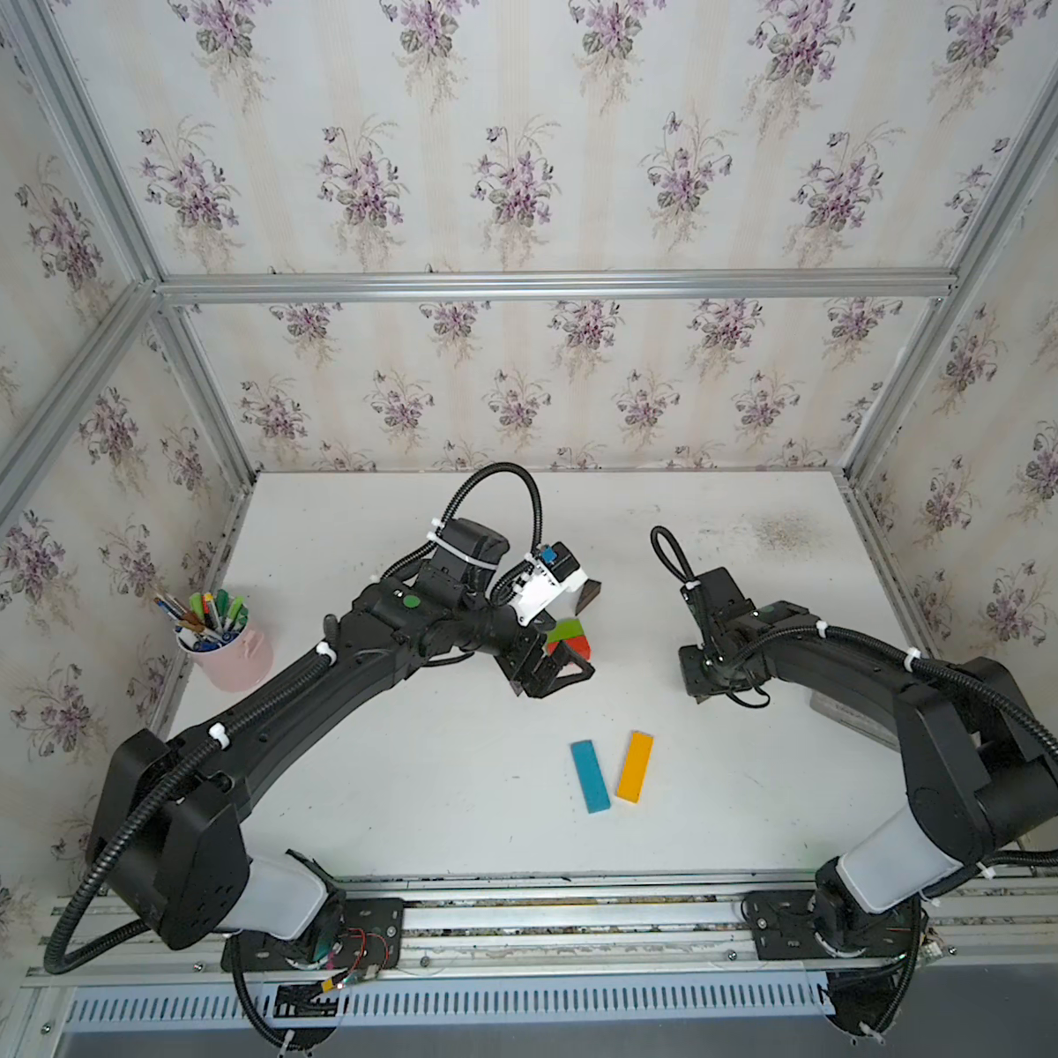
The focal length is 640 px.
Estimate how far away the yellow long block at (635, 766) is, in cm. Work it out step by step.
Real size: about 9.0 cm
Endpoints: (627, 799), (643, 732)
Size in the image = sqrt((643 - 627)^2 + (799 - 732)^2) = 69 px
Depth = focal length * real size / size in the image = 640 * 9.0 / 69 = 83.5 cm
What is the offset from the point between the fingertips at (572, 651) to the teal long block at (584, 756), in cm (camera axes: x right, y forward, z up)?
2.2, 11.0, -16.1
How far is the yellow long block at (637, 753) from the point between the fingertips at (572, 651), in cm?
22.6
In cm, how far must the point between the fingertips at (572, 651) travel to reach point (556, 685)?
7.8
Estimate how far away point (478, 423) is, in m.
1.182
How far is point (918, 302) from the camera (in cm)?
101.9
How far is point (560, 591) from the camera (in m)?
0.689
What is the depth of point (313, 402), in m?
1.144
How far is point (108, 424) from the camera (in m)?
0.881
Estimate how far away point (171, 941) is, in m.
0.419
